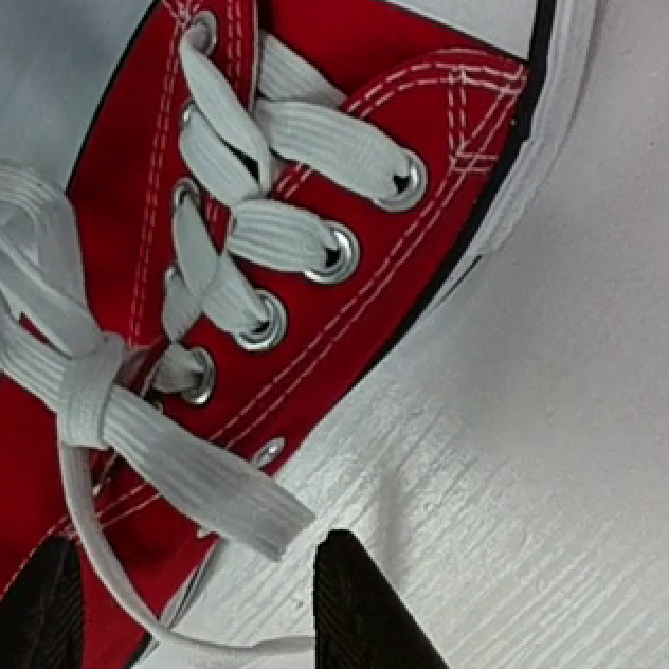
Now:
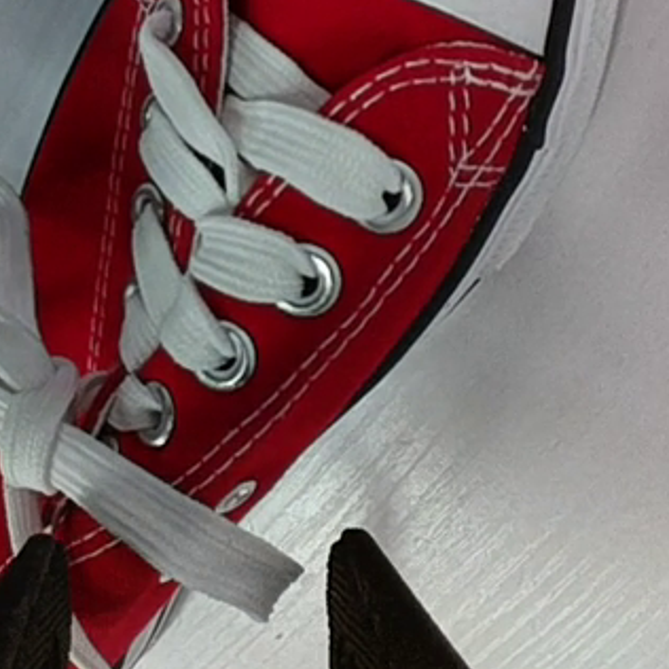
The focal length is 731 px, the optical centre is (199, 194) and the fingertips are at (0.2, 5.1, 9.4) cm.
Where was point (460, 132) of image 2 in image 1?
[458, 125]
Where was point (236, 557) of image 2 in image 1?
[269, 511]
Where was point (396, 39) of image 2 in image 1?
[403, 47]
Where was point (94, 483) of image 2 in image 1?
[140, 441]
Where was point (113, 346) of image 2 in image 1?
[155, 321]
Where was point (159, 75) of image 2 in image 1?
[199, 81]
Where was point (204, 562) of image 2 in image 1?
[240, 515]
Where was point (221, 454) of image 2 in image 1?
[256, 408]
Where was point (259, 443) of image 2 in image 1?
[289, 398]
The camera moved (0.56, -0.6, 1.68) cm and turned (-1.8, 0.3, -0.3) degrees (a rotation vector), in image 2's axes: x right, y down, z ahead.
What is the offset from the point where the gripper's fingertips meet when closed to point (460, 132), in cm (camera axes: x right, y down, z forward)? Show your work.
In image 1: (458, 125)
Lens distortion: small
With the camera's turn undone = (458, 125) rotated by (1.8, -0.3, 0.3) degrees = (455, 103)
Parallax in y = 103 - 132 = -29 px
Pixels from centre = 103 - 194 = -91 px
Depth = (focal length · move down - pixels from centre · move ahead) / parallax = (731 · (-0.6) - (-91) · 1.68) / (-29) = (-438.6 - (-152.88)) / (-29) = -285.72 / (-29) = 9.9 cm
Right of the camera ≈ 3.7 cm
Down from the camera ≈ -0.9 cm
Offset = (right, down, depth) - fingertips = (3.7, -0.9, 9.9) - (0.2, 5.1, 9.4) = (3.5, -6.0, 0.5) cm
Between the fingers? no
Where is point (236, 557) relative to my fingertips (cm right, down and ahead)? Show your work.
In image 1: (269, 511)
Lens distortion: too large to triangulate
Depth ≈ 9.2 cm
Right of the camera ≈ 0.5 cm
Down from the camera ≈ 5.0 cm
Offset = (right, down, depth) - fingertips = (0.5, 5.0, 9.2) - (0.2, 5.1, 9.4) = (0.3, -0.1, -0.2) cm
Between the fingers? yes
